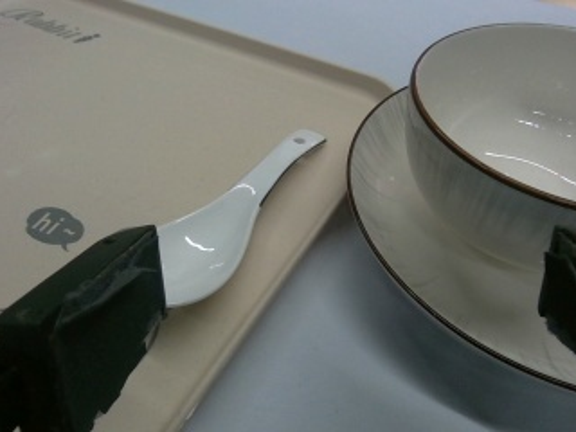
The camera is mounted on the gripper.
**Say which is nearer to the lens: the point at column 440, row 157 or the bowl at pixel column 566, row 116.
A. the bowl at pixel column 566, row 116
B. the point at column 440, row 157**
B. the point at column 440, row 157

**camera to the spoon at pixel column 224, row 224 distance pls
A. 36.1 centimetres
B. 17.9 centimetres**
B. 17.9 centimetres

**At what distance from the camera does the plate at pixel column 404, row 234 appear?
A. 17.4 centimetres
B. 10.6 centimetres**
A. 17.4 centimetres

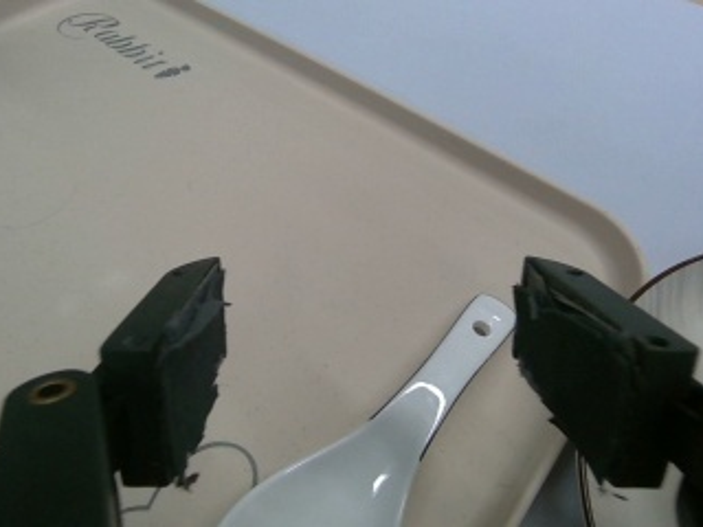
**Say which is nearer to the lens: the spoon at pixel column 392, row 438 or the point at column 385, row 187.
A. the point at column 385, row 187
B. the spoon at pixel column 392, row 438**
B. the spoon at pixel column 392, row 438

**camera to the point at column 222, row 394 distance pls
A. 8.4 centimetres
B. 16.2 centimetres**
B. 16.2 centimetres

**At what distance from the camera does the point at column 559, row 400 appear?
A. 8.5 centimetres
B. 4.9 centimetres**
A. 8.5 centimetres

